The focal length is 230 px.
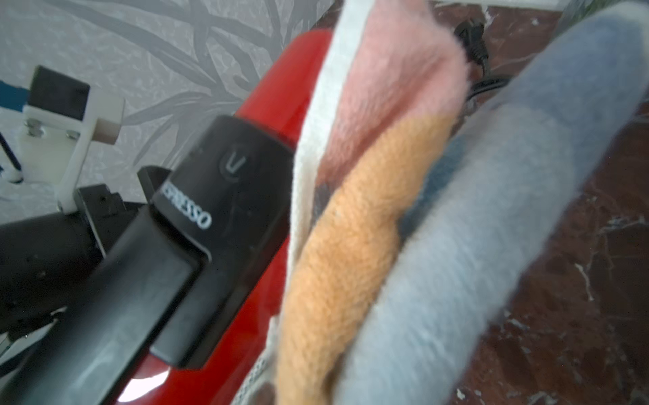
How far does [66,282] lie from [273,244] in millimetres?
147

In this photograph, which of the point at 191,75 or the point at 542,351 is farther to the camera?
the point at 191,75

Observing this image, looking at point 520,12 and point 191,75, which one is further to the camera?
point 191,75

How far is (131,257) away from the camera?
3.04 inches

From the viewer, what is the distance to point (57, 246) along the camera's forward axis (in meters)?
0.132

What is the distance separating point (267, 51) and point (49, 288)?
1.612 ft

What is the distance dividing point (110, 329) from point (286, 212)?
0.065 m

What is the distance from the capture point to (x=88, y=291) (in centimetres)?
7.8

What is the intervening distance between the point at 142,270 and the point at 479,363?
0.245 metres

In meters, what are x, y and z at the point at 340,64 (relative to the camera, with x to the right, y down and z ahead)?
(0.006, -0.035, 0.061)

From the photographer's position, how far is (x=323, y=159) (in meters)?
0.065

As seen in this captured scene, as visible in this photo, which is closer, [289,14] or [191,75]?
[191,75]

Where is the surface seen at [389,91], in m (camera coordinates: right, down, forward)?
(0.019, -0.028, 0.060)

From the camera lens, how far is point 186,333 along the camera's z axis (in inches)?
2.78

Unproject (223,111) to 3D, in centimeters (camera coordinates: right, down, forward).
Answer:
(-19.5, -18.1, 47.4)

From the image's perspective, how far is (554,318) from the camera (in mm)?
184

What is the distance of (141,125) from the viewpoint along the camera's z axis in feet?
1.293

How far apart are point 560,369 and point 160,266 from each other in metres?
0.273

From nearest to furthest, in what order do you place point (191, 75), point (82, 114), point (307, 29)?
point (82, 114) → point (191, 75) → point (307, 29)

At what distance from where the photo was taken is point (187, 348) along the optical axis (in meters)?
0.070

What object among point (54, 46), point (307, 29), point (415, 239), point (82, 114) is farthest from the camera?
point (307, 29)

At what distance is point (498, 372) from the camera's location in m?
0.182

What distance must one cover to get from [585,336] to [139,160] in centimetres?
60.6
